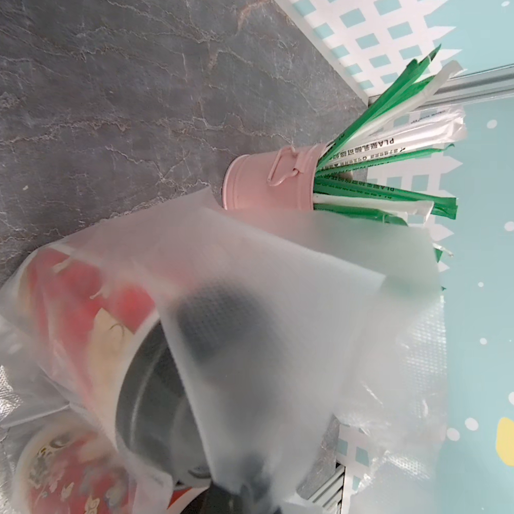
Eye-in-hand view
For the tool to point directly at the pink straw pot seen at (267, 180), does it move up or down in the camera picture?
up
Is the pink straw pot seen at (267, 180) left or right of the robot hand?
right
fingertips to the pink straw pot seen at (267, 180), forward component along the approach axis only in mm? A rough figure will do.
289
